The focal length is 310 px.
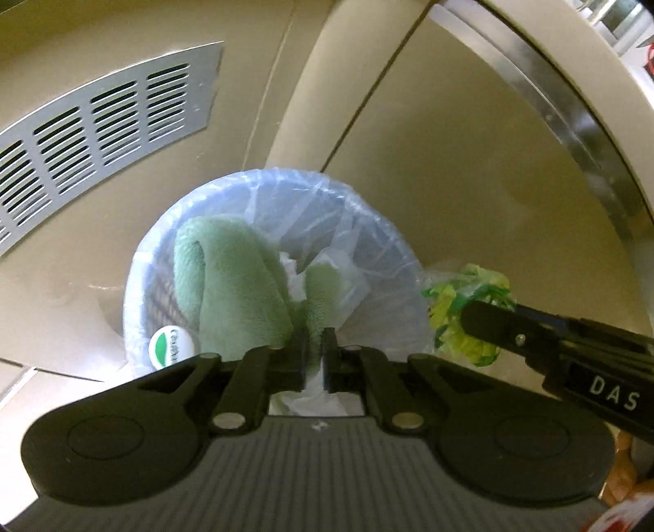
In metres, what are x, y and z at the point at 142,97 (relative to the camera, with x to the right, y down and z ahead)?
(-0.108, -0.099, 0.145)

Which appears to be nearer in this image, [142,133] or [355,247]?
[142,133]

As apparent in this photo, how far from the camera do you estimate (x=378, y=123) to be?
241mm

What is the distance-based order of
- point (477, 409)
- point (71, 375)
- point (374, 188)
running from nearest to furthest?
point (477, 409) → point (374, 188) → point (71, 375)

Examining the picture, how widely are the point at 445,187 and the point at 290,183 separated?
0.13 metres

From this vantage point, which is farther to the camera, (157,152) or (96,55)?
(157,152)

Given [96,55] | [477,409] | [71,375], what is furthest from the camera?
[71,375]

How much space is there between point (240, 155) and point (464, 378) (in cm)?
29.5

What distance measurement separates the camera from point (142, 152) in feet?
0.60

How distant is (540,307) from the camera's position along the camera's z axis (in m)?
0.22

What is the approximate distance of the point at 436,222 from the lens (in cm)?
25.9

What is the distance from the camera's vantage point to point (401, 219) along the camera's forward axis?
28.4 centimetres

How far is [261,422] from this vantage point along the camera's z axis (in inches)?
2.36

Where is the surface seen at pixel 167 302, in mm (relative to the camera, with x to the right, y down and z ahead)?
(-106, 31, 195)

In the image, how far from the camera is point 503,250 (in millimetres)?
224

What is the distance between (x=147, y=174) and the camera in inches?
8.21

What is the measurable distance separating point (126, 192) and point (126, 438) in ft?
0.69

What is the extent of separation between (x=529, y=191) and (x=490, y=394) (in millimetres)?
185

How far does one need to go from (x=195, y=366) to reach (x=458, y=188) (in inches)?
8.89

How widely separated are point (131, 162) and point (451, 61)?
0.789 feet

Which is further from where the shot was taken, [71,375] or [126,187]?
[71,375]

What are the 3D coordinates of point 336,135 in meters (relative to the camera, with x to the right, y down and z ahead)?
(0.017, -0.119, 0.278)

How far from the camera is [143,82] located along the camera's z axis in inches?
5.35
